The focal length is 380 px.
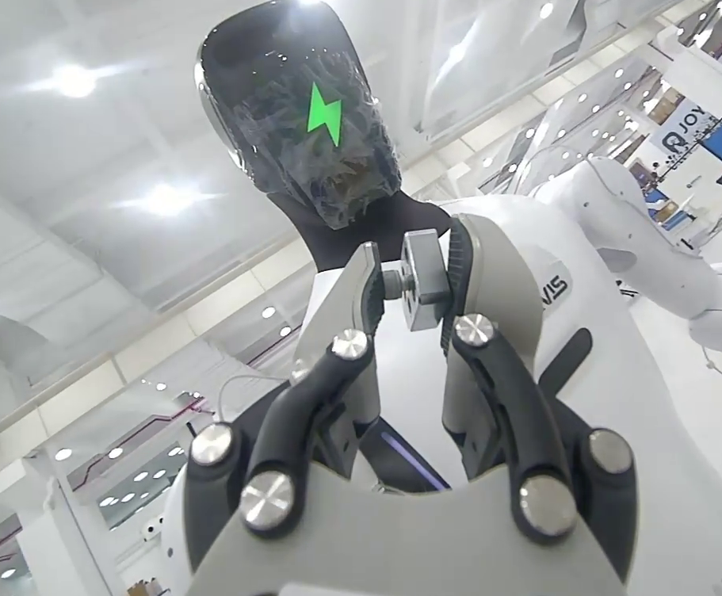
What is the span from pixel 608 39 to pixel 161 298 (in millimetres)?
6126

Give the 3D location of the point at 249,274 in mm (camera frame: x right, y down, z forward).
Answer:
(-1118, -268, 4090)

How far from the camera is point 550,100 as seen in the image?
4196 millimetres

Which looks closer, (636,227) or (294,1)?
(294,1)

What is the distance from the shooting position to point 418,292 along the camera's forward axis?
0.115 meters

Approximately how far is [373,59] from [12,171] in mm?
2787

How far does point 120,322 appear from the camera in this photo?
12.855 feet

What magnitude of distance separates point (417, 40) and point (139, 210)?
2809mm

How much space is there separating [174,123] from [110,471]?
4.335 m

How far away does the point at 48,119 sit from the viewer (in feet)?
7.489

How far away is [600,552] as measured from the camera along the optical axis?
5.5cm

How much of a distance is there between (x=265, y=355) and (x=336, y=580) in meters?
5.376

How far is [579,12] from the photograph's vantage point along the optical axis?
360.5 cm

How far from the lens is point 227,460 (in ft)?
0.250

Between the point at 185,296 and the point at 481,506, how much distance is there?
181.59 inches

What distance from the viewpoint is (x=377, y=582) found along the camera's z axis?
5.7cm

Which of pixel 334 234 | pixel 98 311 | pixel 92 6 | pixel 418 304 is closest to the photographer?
pixel 418 304

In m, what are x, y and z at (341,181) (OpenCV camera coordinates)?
(-0.015, -0.114, 0.360)

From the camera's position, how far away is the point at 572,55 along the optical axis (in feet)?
13.160

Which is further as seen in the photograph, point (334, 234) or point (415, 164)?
point (415, 164)

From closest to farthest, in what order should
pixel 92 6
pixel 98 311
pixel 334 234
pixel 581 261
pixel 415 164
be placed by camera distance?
pixel 581 261 → pixel 334 234 → pixel 92 6 → pixel 98 311 → pixel 415 164

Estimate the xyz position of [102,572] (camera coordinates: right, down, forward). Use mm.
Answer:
(-2712, 2887, 4401)

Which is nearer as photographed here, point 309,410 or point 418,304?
point 309,410
